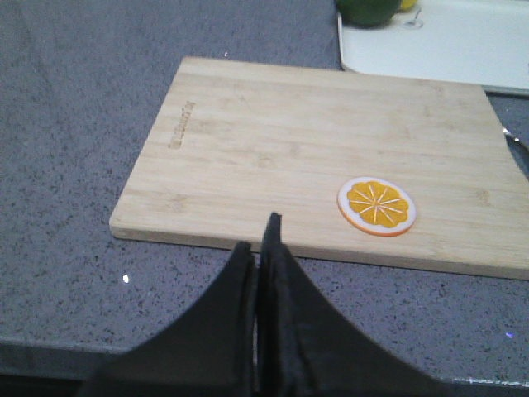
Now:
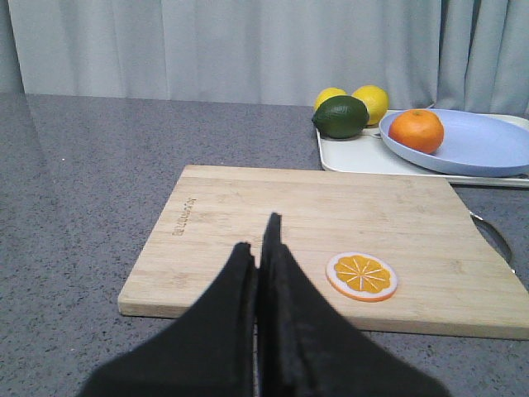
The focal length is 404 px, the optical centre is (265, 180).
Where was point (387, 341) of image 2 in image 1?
[397, 278]
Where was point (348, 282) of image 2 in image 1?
[361, 213]
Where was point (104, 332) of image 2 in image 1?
[96, 257]
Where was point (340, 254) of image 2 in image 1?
[355, 179]
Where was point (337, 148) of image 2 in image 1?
[361, 40]
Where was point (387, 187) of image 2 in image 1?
[414, 95]
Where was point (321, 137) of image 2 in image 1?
[343, 25]
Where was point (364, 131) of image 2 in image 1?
[394, 17]
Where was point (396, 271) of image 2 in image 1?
[415, 201]
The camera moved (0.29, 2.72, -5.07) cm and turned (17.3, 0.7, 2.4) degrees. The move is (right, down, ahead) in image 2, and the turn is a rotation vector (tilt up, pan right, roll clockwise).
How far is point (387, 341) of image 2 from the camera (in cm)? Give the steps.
In image 1: (397, 278)
Lens distortion: small
With the camera's turn undone = (397, 278) rotated by (-17.3, -0.7, -2.4) degrees = (416, 415)
Parallax in y = 415 - 341 = 74 px
Pixels from centre = 415 - 180 = 235 px
Depth = (focal length * move down - pixels from centre * move ahead) / parallax = (404 * 2.72 - 235 * (-5.07)) / 74 = (1098.88 - (-1191.45)) / 74 = 2290.33 / 74 = 31.0 cm
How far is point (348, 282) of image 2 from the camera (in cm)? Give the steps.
In image 1: (361, 213)
Lens distortion: small
With the camera's turn undone = (361, 213) rotated by (-17.3, -0.7, -2.4) degrees = (367, 338)
Parallax in y = 338 - 282 = 56 px
Pixels from centre = 338 - 180 = 158 px
Depth = (focal length * move down - pixels from centre * move ahead) / parallax = (404 * 2.72 - 158 * (-5.07)) / 56 = (1098.88 - (-801.06)) / 56 = 1899.94 / 56 = 33.9 cm
